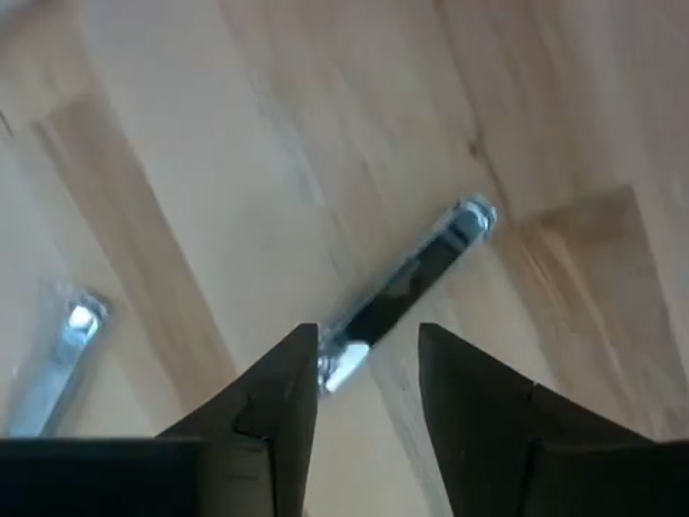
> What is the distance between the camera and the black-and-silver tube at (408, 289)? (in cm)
14 cm
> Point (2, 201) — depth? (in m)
0.16 m
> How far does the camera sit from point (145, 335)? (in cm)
16 cm
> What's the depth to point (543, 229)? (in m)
0.13 m
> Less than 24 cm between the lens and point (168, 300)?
yep
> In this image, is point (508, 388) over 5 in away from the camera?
nope
